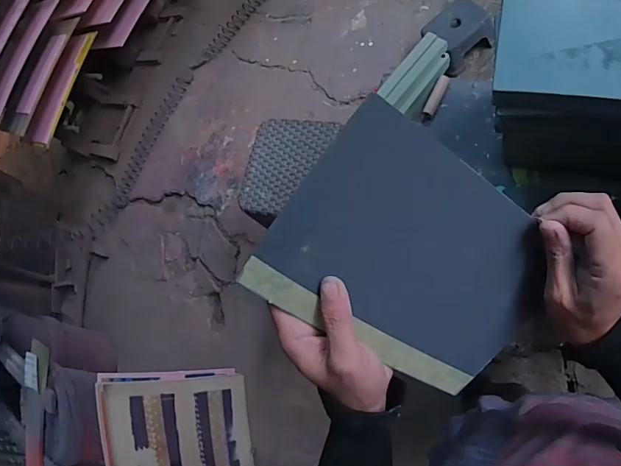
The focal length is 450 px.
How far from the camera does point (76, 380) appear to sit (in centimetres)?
126.7

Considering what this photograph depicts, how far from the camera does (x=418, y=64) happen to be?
0.743 meters

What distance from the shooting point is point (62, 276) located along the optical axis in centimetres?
251.2

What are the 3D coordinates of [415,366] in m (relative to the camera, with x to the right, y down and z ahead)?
(0.078, 0.106, 0.339)

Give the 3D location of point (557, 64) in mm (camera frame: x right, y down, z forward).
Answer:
(269, -185, 420)

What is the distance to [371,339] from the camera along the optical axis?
0.327 m

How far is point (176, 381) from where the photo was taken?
1.518 m

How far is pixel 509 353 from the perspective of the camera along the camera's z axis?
1245 mm

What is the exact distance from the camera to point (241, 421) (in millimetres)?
1720

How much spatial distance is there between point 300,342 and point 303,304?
1.09 inches

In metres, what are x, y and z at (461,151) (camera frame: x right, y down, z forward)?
(0.252, -0.136, 0.717)

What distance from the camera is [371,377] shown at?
0.983 ft

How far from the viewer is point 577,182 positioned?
1.995 feet
